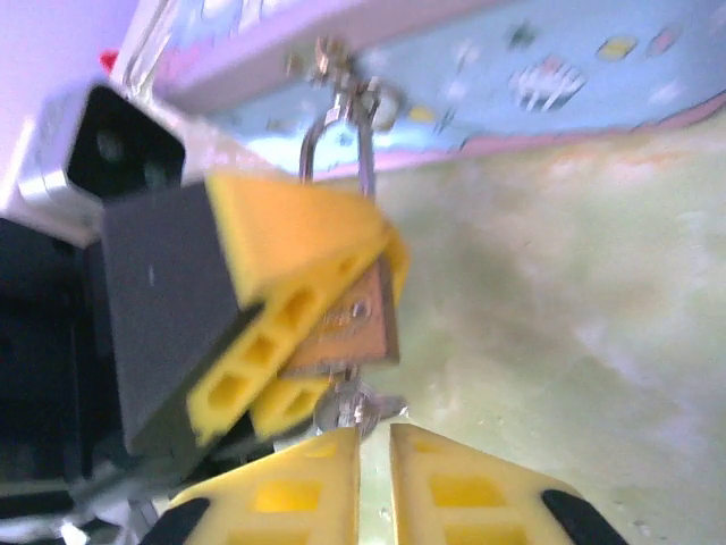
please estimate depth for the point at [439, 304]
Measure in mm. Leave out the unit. 152
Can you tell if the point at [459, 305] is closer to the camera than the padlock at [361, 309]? No
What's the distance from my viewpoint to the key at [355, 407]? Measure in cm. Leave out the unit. 10.4
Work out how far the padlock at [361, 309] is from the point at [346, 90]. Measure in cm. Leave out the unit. 6.3
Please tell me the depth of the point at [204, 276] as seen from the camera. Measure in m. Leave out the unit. 0.088
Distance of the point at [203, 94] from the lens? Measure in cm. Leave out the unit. 14.3
